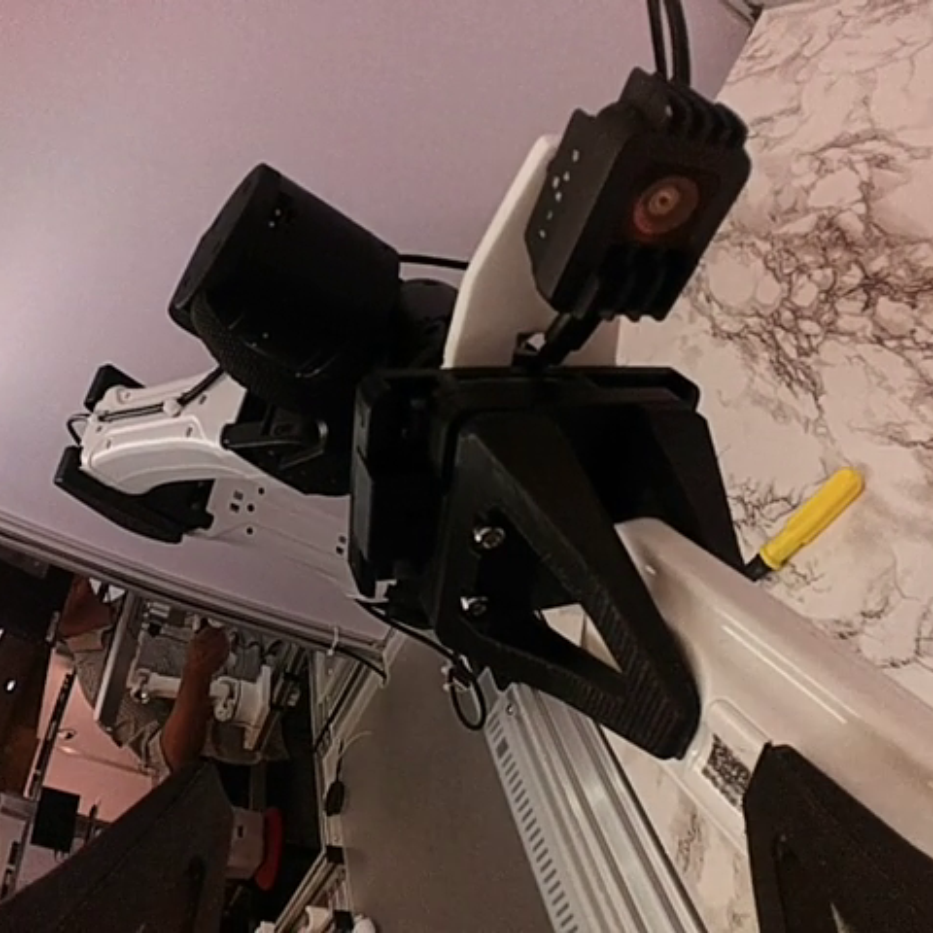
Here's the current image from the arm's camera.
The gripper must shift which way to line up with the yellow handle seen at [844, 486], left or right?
right
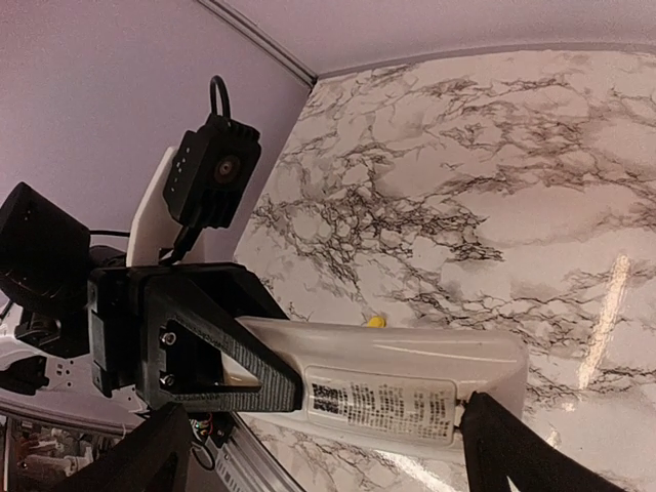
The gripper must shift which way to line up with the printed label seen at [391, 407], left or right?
right
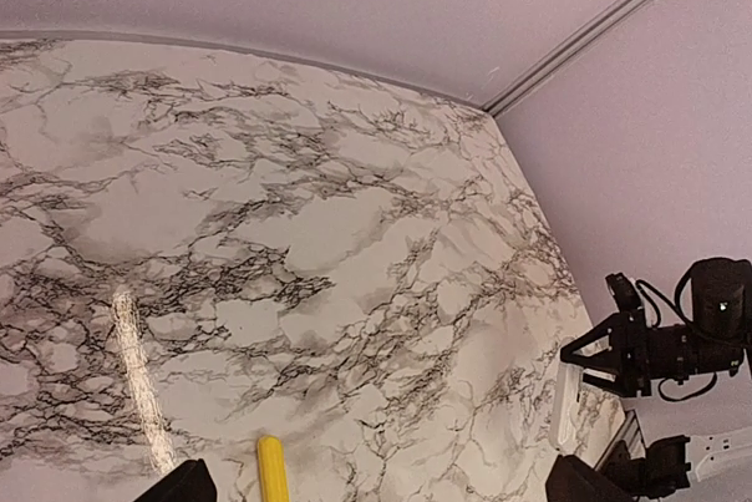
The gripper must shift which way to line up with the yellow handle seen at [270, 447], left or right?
left
